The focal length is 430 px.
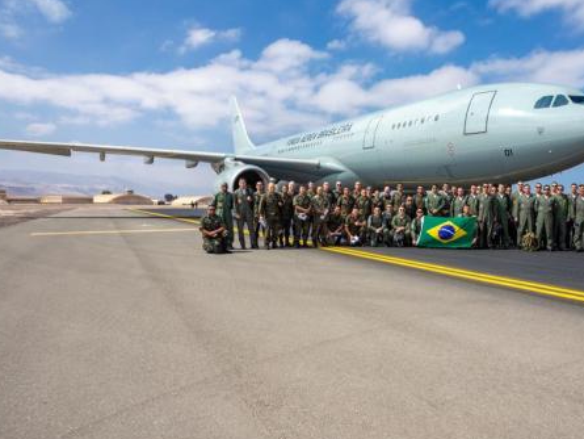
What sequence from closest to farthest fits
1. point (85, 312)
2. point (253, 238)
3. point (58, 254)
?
point (85, 312) → point (58, 254) → point (253, 238)

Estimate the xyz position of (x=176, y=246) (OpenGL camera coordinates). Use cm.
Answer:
(-278, -65, -1048)

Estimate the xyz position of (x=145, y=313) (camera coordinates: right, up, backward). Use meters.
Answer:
(-1.47, -0.94, -4.38)

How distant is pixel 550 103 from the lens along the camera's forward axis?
10.4m

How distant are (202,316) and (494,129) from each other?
9.95 m

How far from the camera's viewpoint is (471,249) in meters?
10.9

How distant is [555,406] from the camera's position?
222 centimetres

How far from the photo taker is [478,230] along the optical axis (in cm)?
1135

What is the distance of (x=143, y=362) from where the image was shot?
306 centimetres

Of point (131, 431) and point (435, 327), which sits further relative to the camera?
point (435, 327)

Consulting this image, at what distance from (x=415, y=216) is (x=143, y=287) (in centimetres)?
884

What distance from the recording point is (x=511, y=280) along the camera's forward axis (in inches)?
236

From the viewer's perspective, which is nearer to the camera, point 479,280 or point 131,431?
point 131,431

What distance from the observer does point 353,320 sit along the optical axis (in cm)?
402

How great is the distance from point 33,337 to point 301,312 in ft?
7.68

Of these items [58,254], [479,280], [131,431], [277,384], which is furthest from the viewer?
[58,254]

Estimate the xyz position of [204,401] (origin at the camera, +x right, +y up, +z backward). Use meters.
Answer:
(-0.49, -1.02, -2.43)

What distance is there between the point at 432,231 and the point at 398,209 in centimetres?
115

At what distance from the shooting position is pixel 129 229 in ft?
53.0

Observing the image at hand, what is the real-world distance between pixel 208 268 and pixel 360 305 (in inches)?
132

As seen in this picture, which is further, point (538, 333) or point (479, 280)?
point (479, 280)

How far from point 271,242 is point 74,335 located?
7.63 metres

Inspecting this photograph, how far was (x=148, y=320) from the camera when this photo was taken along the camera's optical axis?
4.13 metres
